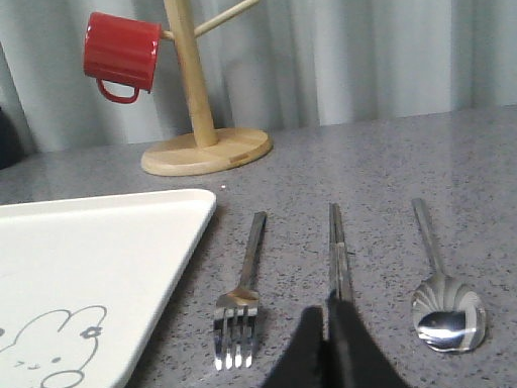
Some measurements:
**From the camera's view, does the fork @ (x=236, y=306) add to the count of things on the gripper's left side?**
Yes

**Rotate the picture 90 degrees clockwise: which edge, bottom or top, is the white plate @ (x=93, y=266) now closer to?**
Top

